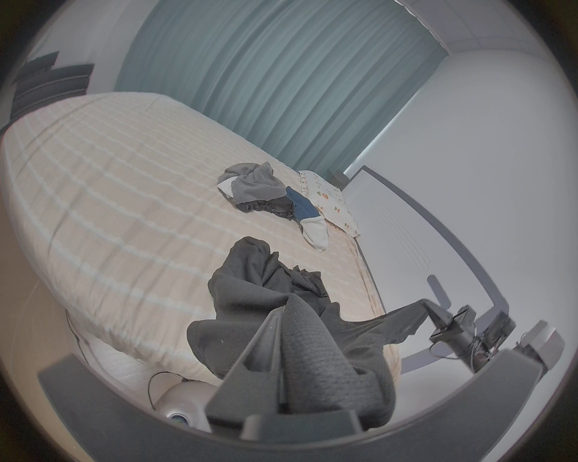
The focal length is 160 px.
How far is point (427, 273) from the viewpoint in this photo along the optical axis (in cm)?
49.9

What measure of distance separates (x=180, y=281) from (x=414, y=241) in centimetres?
88.3

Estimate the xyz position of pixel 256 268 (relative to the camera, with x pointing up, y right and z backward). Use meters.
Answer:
(-0.082, -0.068, -0.328)

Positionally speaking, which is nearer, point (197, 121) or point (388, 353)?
point (388, 353)

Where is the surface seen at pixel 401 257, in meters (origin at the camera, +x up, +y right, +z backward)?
(-0.128, 0.543, -0.646)

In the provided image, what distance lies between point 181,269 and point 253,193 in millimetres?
324

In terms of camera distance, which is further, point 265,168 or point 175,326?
point 265,168

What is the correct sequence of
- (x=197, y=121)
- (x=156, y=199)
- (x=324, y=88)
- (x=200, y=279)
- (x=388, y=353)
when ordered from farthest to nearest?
(x=324, y=88), (x=197, y=121), (x=388, y=353), (x=156, y=199), (x=200, y=279)

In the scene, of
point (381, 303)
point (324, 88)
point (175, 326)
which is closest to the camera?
point (175, 326)

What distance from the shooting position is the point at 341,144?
1535 mm

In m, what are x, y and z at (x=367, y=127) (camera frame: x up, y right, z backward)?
(1.113, 0.854, -1.385)

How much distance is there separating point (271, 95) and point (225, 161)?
1141mm

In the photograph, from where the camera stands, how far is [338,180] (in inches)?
59.70

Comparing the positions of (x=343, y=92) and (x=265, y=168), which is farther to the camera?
(x=343, y=92)

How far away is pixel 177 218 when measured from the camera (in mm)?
332

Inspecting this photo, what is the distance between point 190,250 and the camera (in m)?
0.305

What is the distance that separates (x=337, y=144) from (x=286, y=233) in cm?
145.6

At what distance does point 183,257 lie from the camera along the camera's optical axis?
0.930ft

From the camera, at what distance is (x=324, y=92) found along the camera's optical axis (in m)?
1.193

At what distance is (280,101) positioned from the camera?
1.265 meters

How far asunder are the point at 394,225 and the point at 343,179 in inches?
35.75

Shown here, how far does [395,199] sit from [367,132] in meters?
1.072

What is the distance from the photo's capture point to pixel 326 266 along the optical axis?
1.961 feet
